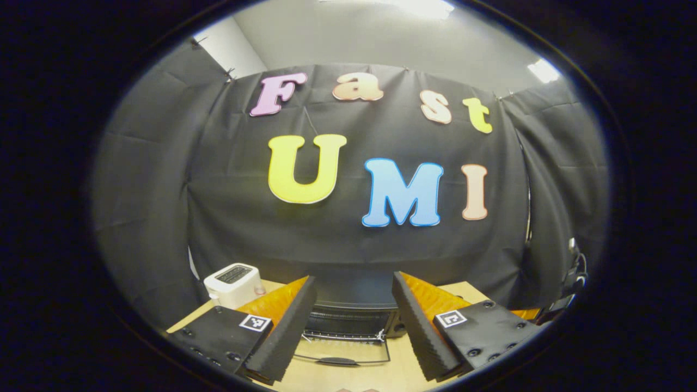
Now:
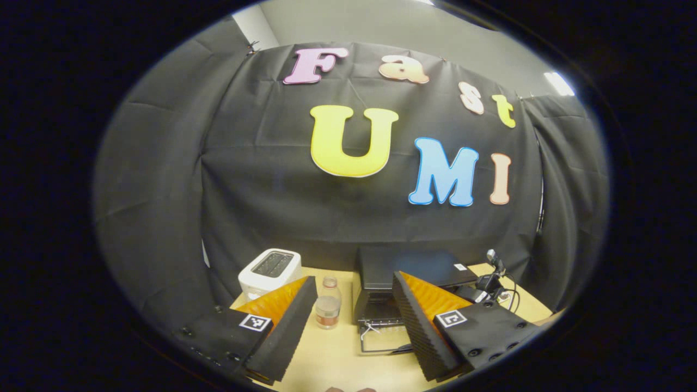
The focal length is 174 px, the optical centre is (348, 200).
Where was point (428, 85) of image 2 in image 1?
[384, 101]
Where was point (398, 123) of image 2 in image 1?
[348, 147]
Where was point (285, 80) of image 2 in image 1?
[251, 112]
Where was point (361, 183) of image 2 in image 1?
[314, 208]
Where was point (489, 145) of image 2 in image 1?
[459, 156]
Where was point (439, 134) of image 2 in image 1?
[395, 152]
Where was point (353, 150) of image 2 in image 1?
[303, 178]
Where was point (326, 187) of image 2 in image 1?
[286, 211]
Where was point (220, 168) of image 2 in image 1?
[202, 194]
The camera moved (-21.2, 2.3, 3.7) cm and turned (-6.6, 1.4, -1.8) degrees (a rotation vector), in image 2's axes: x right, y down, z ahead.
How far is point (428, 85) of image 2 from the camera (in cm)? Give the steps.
In image 1: (384, 101)
Lens distortion: too large to triangulate
Estimated depth ~ 59.3 cm
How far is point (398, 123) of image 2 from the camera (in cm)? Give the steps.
In image 1: (348, 147)
Lens distortion: too large to triangulate
Estimated depth ~ 64.3 cm
